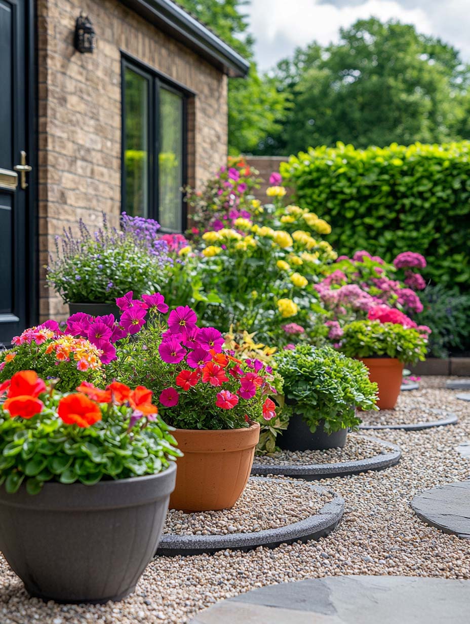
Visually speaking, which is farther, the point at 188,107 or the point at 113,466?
the point at 188,107

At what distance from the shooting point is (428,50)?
98.3ft

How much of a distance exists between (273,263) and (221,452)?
9.10ft

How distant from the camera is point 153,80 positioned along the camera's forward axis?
682 centimetres

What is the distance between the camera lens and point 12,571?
205cm

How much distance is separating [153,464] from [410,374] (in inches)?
231

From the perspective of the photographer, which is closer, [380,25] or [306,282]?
[306,282]

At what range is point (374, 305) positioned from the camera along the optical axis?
553 centimetres

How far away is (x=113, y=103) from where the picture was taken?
19.3 ft

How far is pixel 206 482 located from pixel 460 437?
228 cm

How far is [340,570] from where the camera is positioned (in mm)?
2242

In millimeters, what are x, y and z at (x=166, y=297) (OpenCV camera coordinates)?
(-458, -96, 4609)

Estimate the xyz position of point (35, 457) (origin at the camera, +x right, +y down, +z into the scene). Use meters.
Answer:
(-0.49, 0.36, 1.69)

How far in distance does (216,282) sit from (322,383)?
1.72 metres

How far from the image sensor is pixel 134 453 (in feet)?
5.82

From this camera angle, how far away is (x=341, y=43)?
29.2 m

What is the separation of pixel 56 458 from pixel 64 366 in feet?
3.03

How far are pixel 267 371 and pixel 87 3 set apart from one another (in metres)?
3.89

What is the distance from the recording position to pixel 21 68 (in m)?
4.78

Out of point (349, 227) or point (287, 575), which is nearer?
point (287, 575)

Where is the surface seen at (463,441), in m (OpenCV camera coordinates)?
(1.38, 0.78, 4.17)

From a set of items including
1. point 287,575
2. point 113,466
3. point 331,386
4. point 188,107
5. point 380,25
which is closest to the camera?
point 113,466

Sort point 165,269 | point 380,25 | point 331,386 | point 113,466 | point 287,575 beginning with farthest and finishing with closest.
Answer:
1. point 380,25
2. point 165,269
3. point 331,386
4. point 287,575
5. point 113,466
